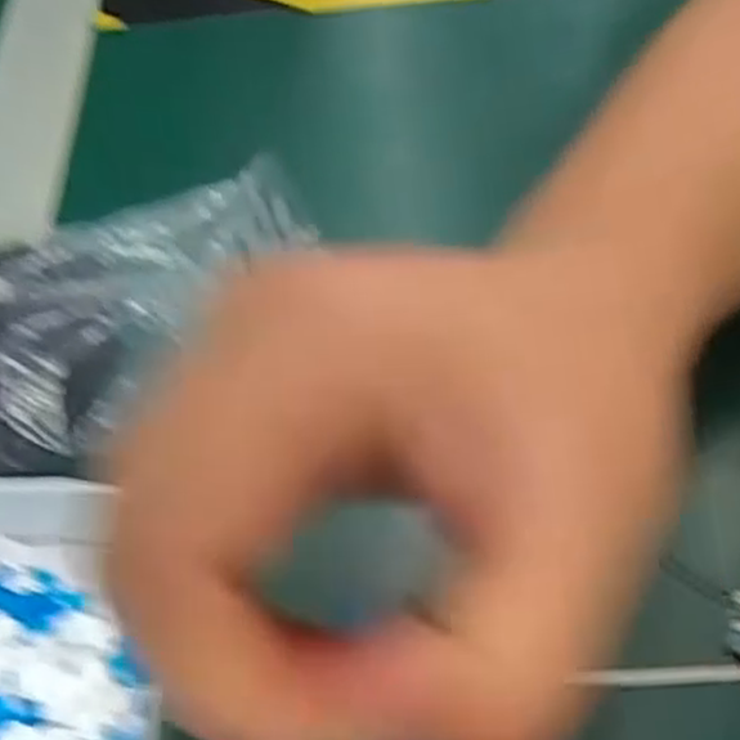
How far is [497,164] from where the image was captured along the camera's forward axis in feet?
1.688

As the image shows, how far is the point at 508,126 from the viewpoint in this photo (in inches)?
19.46

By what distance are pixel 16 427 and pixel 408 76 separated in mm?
269

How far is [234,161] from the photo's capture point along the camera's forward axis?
0.506 m

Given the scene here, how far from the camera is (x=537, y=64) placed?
1.511 feet

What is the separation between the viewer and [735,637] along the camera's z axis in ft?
0.793

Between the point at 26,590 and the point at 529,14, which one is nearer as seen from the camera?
the point at 26,590

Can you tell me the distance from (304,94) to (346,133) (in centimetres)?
3.3

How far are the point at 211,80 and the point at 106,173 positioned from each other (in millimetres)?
87

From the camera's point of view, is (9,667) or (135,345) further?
(135,345)

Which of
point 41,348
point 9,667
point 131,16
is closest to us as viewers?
point 9,667

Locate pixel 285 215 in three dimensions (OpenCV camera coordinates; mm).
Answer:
(-29, -52, 332)

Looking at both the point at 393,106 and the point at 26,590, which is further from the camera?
the point at 393,106

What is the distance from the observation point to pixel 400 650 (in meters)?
0.133

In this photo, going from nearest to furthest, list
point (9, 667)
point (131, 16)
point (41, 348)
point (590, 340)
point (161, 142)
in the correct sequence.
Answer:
1. point (590, 340)
2. point (9, 667)
3. point (41, 348)
4. point (131, 16)
5. point (161, 142)

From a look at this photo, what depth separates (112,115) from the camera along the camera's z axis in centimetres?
47.5

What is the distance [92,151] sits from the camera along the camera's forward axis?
494 mm

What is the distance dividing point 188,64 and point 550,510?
1.192ft

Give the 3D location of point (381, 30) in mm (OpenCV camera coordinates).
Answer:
(5, -149, 430)

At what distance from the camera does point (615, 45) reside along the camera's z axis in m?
0.460

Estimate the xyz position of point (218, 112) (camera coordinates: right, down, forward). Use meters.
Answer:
(-0.074, -0.126, 0.477)

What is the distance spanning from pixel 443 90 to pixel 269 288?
35.4 centimetres
